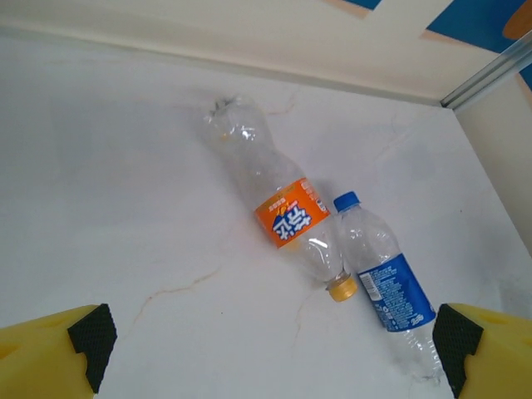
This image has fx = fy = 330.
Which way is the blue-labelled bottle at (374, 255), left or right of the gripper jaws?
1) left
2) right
2) right
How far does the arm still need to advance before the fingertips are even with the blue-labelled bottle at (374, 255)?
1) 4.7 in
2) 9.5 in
2) 9.5 in
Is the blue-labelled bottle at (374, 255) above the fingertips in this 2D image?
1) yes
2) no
1) yes
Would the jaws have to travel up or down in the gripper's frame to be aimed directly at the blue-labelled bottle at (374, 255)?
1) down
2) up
1) down
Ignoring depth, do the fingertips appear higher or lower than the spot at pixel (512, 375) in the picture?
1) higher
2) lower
1) higher
